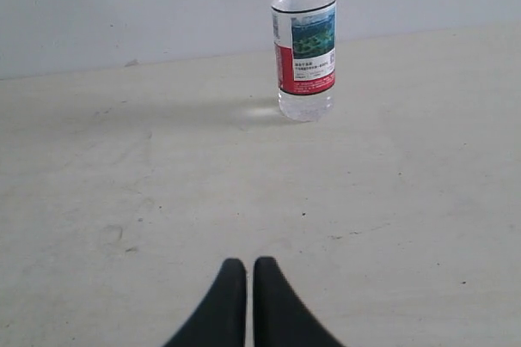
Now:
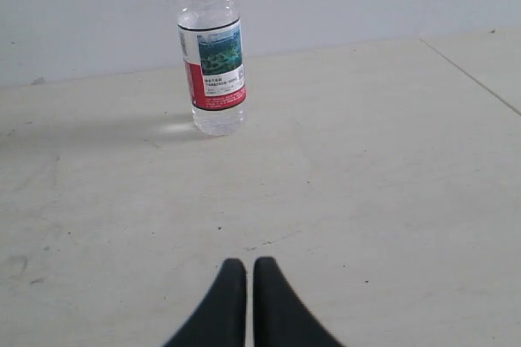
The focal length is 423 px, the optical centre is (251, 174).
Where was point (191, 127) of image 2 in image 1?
[276, 112]
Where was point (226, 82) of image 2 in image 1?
[317, 67]
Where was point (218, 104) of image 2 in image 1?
[306, 89]
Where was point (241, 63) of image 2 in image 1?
[333, 46]
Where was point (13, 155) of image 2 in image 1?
[110, 132]
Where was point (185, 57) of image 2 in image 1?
[276, 40]
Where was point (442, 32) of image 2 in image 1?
out of view
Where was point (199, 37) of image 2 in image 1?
[293, 19]
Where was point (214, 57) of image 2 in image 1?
[306, 40]
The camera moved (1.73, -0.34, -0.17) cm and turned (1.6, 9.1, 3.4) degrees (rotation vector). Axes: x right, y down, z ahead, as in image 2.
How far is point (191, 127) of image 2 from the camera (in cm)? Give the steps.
Same point in image 1: (276, 112)
Lens distortion: small
Without the rotation = (276, 112) rotated by (-1.6, -9.1, -3.4) degrees = (205, 124)
Shift in x = 205 − 191 = 14 px
Pixels from centre = 205 − 251 = -46 px
Depth = (focal length × move right − pixels from centre × move ahead) / shift = (423 × 1.73 − (-46) × (-0.17)) / 14 = (731.79 − 7.82) / 14 = 723.97 / 14 = 51.7 cm
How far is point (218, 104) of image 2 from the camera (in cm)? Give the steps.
Same point in image 1: (306, 89)
Lens distortion: small
Without the rotation = (306, 89) rotated by (-1.6, -9.1, -3.4) degrees = (234, 101)
Shift in x = 234 − 218 = 16 px
Pixels from centre = 234 − 251 = -17 px
Depth = (focal length × move right − pixels from centre × move ahead) / shift = (423 × 1.73 − (-17) × (-0.17)) / 16 = (731.79 − 2.89) / 16 = 728.9 / 16 = 45.6 cm
